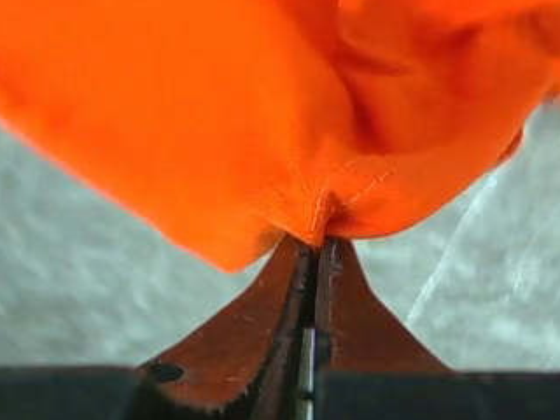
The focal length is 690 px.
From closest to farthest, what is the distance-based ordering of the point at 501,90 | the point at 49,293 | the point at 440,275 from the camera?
the point at 501,90
the point at 440,275
the point at 49,293

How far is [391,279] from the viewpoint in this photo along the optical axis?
0.381 metres

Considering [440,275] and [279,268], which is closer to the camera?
[279,268]

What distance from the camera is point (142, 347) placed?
484 millimetres

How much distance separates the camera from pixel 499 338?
36.8 cm

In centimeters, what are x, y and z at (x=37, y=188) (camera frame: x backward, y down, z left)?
(-46.6, -1.5, 15.8)

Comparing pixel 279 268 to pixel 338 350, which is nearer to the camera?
pixel 338 350

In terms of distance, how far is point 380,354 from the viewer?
81mm

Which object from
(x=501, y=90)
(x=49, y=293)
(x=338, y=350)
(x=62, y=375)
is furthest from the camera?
(x=49, y=293)

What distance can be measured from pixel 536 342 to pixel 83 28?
0.916 ft

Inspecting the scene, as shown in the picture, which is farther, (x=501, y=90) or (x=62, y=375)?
(x=501, y=90)

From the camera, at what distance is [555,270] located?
1.116ft

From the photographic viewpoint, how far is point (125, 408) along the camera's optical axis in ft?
0.115

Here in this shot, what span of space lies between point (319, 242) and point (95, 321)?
39.0 centimetres

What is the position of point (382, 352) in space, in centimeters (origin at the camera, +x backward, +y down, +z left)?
(-8.2, 1.7, -1.2)

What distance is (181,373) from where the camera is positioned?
7.6cm

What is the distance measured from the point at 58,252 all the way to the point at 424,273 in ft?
0.827

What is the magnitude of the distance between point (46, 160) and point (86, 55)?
14.2cm

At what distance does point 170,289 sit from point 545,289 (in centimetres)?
23.1

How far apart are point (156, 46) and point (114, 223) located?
16.1 cm

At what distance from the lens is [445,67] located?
0.283 m

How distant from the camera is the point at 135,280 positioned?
462mm

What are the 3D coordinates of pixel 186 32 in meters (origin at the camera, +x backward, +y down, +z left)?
(-0.314, -0.081, 0.042)
